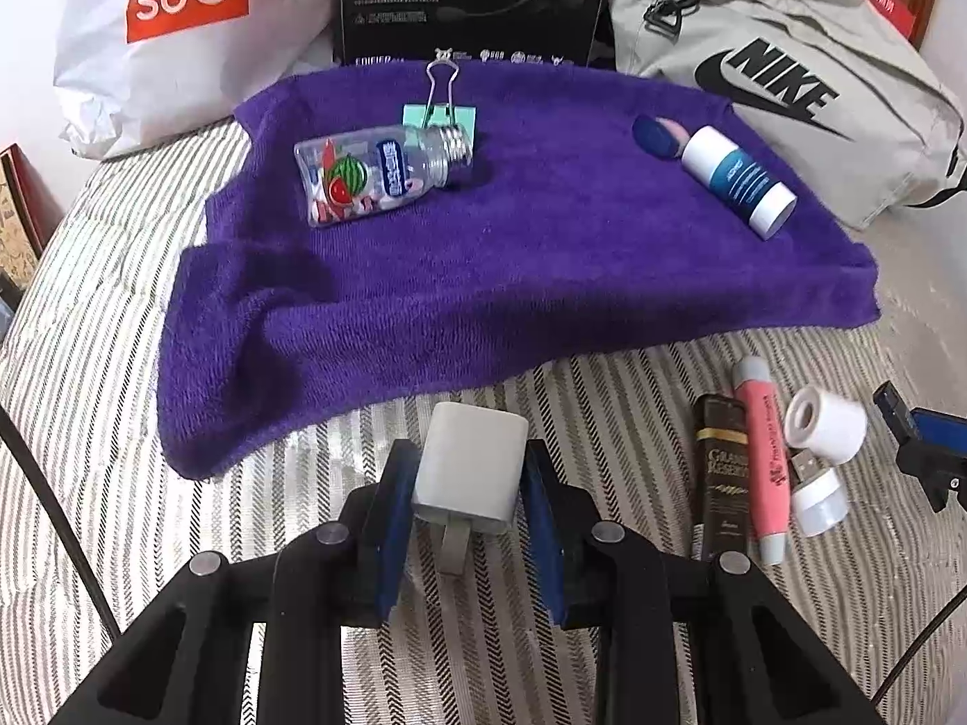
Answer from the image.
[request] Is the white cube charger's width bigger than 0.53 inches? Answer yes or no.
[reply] Yes
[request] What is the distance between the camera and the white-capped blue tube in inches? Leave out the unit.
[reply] 8.1
